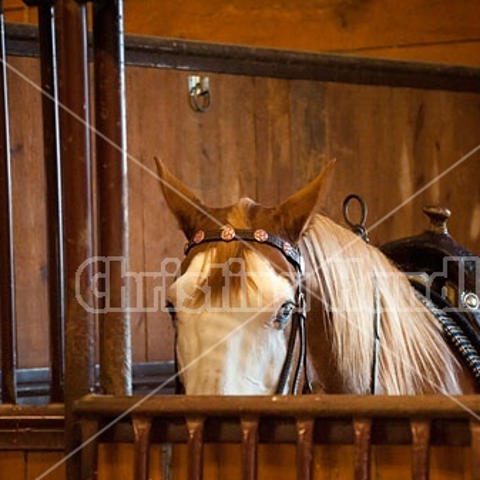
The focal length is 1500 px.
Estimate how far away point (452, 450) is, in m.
2.801
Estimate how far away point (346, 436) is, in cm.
284.1
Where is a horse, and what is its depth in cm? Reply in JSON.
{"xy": [302, 305], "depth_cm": 329.1}
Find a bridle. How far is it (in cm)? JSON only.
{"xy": [298, 312], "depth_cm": 327.7}
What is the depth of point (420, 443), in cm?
276.5
